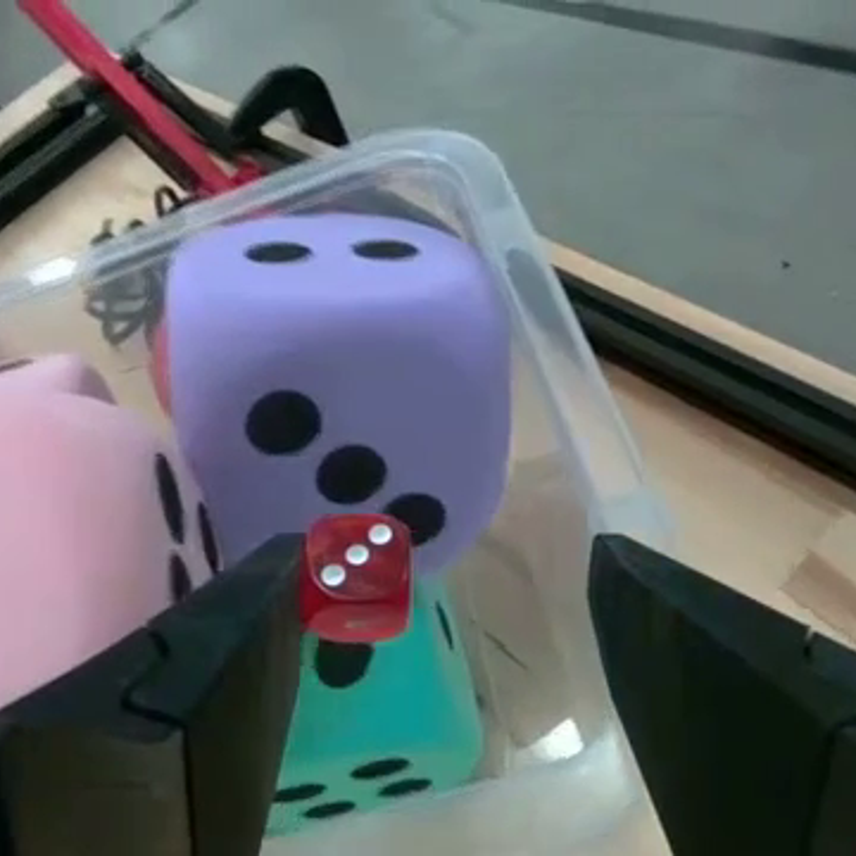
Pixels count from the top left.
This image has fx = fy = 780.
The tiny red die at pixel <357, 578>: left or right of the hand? left
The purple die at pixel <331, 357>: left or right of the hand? left
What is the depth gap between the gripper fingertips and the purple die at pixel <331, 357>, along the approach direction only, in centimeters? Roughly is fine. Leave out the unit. 7
